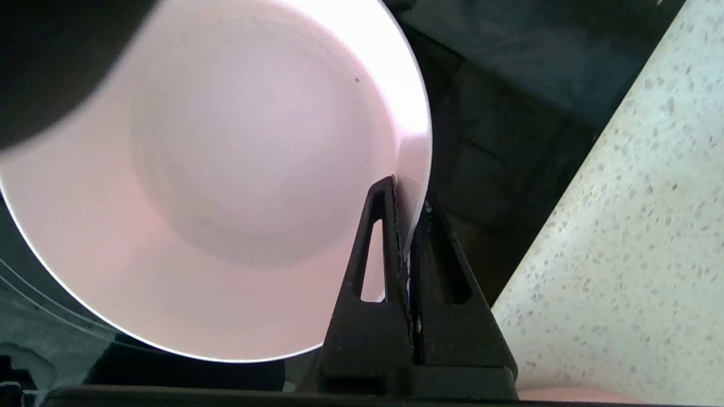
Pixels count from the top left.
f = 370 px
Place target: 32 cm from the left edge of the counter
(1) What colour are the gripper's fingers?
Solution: Black
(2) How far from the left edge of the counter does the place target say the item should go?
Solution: The place target says it should go 32 cm from the left edge of the counter.
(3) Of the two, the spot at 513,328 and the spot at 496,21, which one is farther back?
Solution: the spot at 513,328
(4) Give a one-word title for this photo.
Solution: Grasping
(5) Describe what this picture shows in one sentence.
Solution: A black gripper holds the rim of a pale pink, round, open dish beside a speckled light-coloured surface.
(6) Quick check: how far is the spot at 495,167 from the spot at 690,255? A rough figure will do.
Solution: around 0.12 m
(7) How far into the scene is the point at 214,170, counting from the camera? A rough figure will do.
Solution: around 0.17 m
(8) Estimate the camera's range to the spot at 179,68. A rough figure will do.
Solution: around 0.15 m
